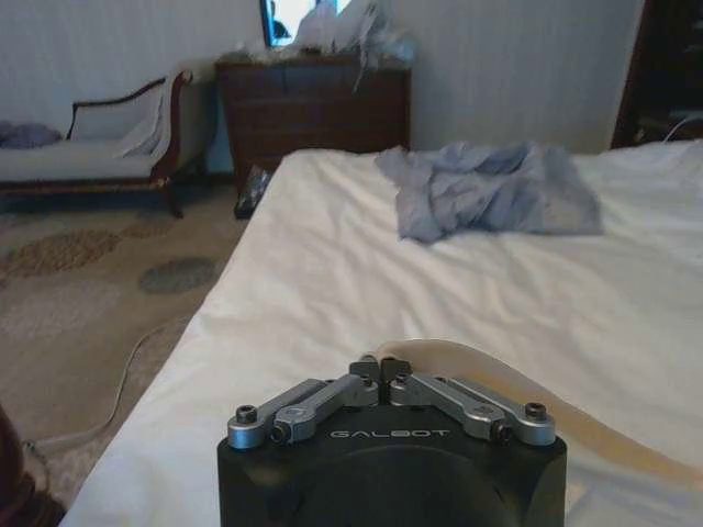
The spot at x=576, y=116 — depth? In feet, please.
Answer: 10.3 ft
How far is the spot at x=63, y=134 from me, looking through this camera? In feet, please.
Answer: 10.4 ft
If you stretched a string from the spot at x=80, y=276 straight to the spot at x=403, y=20, how long would it be? In feet, please.
Answer: 8.2 ft
Identify whichever of the spot at x=531, y=242 and the spot at x=80, y=276 lies farther from the camera.
Answer: the spot at x=80, y=276
distance from camera to the spot at x=92, y=36? In feet, please.
Answer: 9.5 ft
distance camera the spot at x=236, y=91
In feet, please.
Answer: 8.6 ft
What distance is the spot at x=403, y=20 from the camera at? In feet, please.
Answer: 9.4 ft
